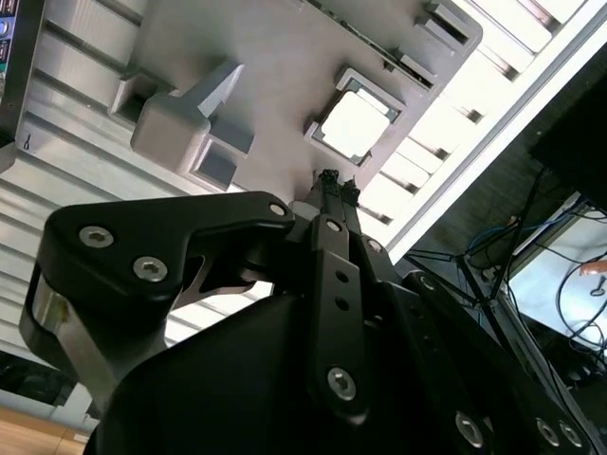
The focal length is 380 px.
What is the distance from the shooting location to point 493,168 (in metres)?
1.26

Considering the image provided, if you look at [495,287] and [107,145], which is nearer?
[107,145]

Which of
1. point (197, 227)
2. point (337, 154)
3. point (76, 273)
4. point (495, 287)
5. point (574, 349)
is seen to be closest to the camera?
point (76, 273)

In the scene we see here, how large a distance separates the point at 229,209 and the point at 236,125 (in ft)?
0.74

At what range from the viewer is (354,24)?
0.27 m

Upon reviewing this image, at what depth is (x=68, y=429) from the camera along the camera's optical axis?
83.1 cm

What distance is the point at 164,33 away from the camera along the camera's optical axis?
10.88 inches

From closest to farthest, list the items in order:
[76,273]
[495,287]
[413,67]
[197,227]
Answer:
[76,273] → [197,227] → [413,67] → [495,287]

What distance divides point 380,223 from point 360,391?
0.31 m

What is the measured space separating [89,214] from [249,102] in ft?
0.80

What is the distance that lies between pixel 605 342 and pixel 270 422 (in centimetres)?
194.5

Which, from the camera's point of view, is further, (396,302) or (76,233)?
(396,302)

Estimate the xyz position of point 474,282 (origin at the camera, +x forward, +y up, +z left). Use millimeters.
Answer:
(1174, -179, -541)

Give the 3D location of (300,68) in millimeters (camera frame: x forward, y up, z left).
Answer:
(287, 120, 1)

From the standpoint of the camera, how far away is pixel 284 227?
0.11 meters

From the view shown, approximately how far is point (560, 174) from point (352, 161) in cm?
104.0

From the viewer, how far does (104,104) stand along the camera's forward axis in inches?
12.27

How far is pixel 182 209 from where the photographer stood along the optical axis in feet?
0.31

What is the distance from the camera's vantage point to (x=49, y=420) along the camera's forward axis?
2.758 feet

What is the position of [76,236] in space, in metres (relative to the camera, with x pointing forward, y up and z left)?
(0.072, -0.002, 0.043)

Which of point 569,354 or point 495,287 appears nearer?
point 495,287

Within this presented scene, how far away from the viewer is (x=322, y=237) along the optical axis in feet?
0.36

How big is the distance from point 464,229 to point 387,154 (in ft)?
3.94
